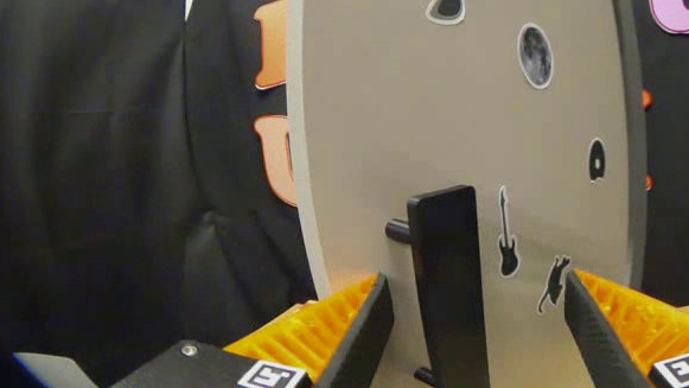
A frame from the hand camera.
From the lens, the spot at pixel (145,138) is about 1.067 m away.
From the lens, the spot at pixel (197,26) is about 1.162 m away.
Of the spot at pixel (224,305) and the spot at pixel (687,83), the one sitting further away is the spot at pixel (224,305).
Straight-line distance, the spot at pixel (205,116) to the spot at pixel (145,138): 0.217 m.
The range from the camera to the spot at pixel (257,230) is 1.187 m.
